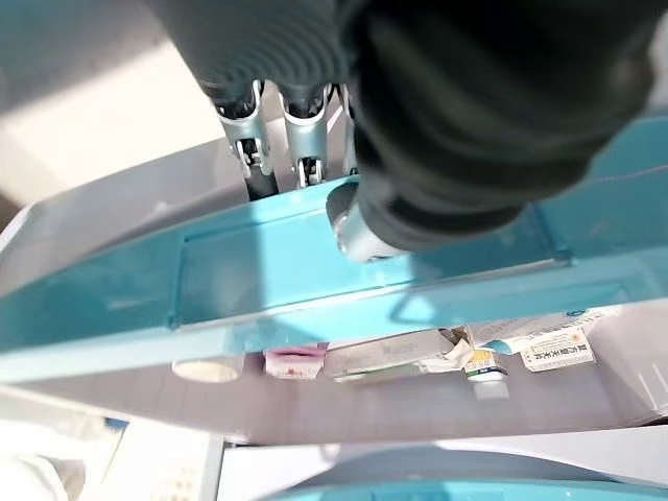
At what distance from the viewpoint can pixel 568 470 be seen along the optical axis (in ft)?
0.78

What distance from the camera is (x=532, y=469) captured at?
9.68 inches

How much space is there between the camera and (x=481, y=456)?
26.2 cm

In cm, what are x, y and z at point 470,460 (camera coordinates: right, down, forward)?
(11.5, 15.2, 26.3)

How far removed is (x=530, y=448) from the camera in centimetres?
25.3

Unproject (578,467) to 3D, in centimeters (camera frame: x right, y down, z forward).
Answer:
(18.4, 14.2, 23.7)

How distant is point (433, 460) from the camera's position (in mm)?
273

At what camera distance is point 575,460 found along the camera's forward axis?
23.9 cm

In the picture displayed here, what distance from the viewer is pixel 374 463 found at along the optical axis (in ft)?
0.94

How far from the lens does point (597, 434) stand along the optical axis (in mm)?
243

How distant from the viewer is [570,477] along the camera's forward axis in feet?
0.77
